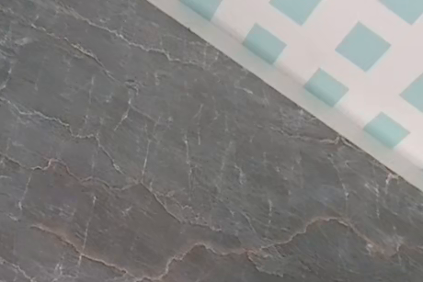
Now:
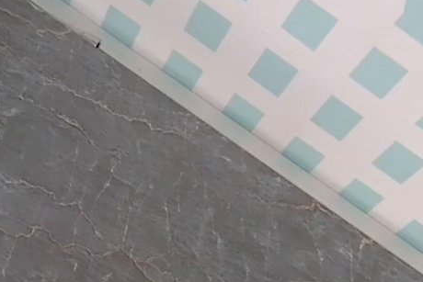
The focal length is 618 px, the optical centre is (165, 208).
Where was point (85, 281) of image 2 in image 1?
[105, 215]
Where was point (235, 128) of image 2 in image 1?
[256, 60]
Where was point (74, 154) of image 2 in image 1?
[89, 85]
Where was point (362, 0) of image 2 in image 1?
out of view
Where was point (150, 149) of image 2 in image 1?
[168, 80]
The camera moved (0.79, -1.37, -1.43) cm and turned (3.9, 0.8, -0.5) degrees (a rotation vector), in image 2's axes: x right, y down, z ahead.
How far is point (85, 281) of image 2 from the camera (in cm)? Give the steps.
Match in image 1: (105, 215)
Lens distortion: small, but non-square pixels can throw off triangulation
Estimated depth ≈ 37.9 cm
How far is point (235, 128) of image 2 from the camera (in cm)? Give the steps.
Match in image 1: (256, 60)
Lens distortion: small, but non-square pixels can throw off triangulation
Estimated depth ≈ 51.5 cm
